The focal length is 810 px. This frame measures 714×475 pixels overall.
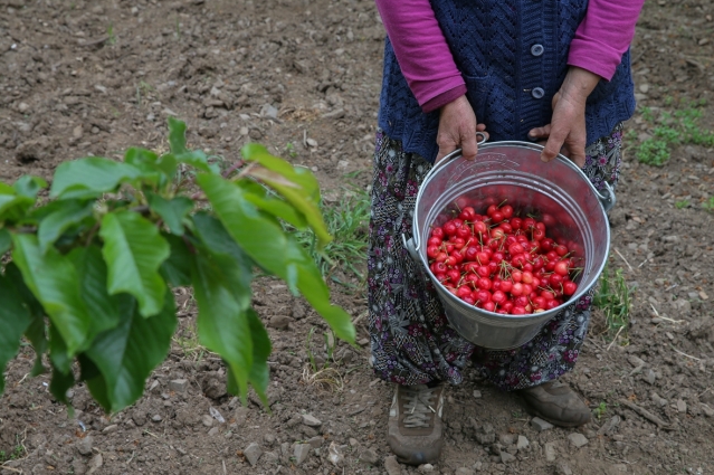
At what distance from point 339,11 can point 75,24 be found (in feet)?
4.41

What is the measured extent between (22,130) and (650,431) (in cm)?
265

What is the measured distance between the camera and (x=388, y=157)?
6.73 feet

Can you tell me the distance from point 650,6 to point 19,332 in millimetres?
4295

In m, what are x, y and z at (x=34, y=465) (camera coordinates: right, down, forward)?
(-0.85, 0.60, 2.15)

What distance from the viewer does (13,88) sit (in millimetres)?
3584

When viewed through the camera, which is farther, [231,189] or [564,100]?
[564,100]

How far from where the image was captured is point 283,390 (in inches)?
97.6

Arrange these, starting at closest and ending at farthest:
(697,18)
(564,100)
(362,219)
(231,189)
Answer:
(231,189) → (564,100) → (362,219) → (697,18)

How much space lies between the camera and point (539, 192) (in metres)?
1.93

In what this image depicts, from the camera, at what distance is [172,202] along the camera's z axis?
1.04 m

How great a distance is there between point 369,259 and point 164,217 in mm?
1268

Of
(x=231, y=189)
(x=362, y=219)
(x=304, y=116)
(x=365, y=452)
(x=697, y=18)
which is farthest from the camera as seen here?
(x=697, y=18)

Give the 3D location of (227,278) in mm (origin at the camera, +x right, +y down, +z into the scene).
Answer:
(-167, 53, 1045)

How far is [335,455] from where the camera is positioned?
2.30 metres

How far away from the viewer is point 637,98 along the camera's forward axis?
394cm

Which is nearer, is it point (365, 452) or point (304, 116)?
point (365, 452)

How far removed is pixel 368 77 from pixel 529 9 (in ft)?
7.27

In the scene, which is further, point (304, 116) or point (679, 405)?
point (304, 116)

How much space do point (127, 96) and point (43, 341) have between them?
2676 mm

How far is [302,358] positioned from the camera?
2599 millimetres

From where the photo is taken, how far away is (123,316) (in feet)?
3.44

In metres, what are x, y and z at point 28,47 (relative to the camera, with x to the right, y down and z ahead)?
(-1.54, -0.89, 3.80)
